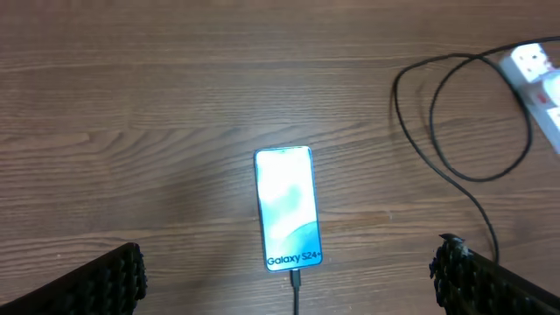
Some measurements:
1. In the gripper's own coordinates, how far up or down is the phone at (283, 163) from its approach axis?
10.1cm down.
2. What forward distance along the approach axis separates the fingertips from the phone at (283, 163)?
Approx. 26.7cm.
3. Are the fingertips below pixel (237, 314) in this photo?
No.
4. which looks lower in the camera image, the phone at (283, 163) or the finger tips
The finger tips.
